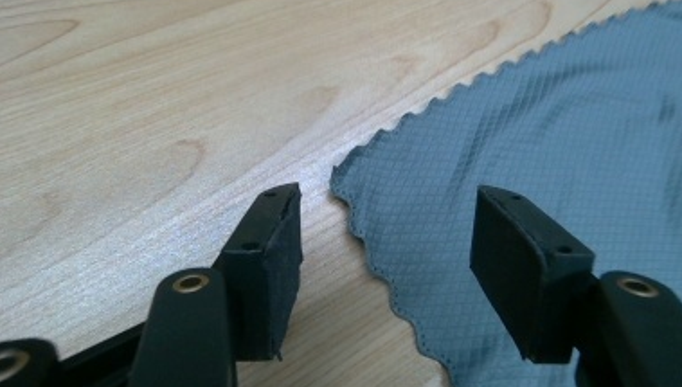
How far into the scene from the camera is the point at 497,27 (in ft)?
0.550

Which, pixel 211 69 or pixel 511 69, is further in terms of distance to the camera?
pixel 511 69

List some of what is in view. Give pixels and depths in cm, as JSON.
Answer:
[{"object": "cloth", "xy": [598, 157], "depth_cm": 14.7}]

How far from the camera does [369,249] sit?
4.70 inches

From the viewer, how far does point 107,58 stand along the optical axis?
5.17 inches

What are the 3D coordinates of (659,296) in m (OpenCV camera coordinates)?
(0.050, 0.016, 0.060)

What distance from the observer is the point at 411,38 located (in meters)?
0.157

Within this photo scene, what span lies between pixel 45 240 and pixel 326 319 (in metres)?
0.080

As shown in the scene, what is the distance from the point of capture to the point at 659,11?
0.190m

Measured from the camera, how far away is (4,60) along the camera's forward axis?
12.5 centimetres

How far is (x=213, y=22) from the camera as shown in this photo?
144 millimetres

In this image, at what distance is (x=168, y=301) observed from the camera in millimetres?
61

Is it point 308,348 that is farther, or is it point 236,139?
point 236,139

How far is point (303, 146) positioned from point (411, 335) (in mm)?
68

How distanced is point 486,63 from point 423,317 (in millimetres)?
106

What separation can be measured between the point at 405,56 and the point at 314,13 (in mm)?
40

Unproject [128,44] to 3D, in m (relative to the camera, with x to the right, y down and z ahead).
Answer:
(-0.073, -0.052, 0.135)

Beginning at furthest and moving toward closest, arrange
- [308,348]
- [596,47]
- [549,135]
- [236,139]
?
[596,47] → [549,135] → [236,139] → [308,348]
